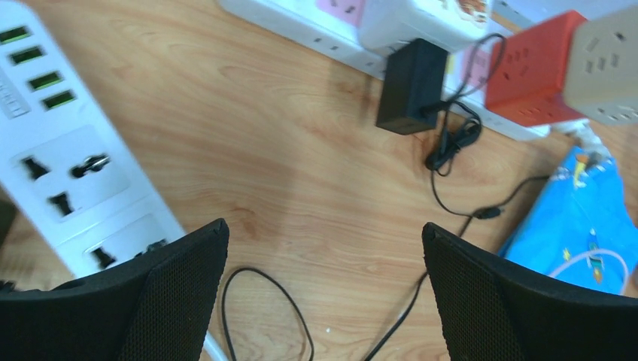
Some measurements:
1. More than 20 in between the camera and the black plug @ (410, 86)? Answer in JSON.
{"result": false}
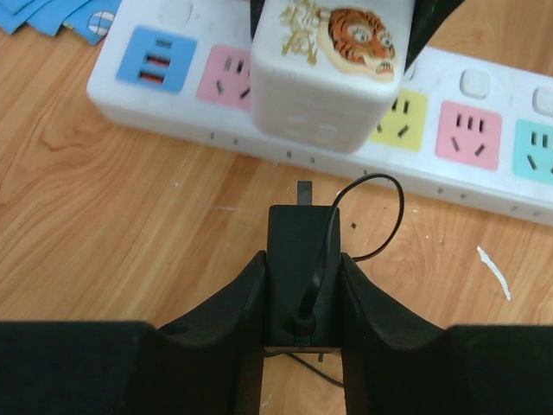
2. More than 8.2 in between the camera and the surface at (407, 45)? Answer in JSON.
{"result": false}
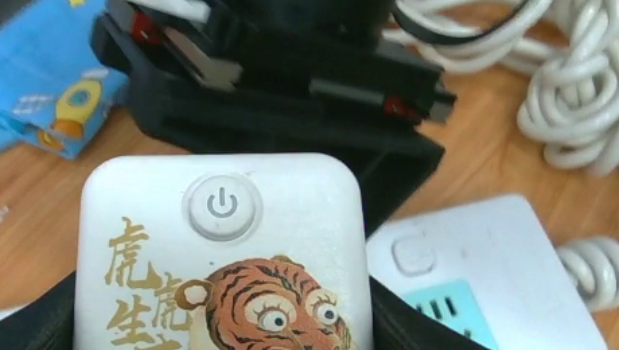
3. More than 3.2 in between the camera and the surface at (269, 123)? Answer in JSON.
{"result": true}
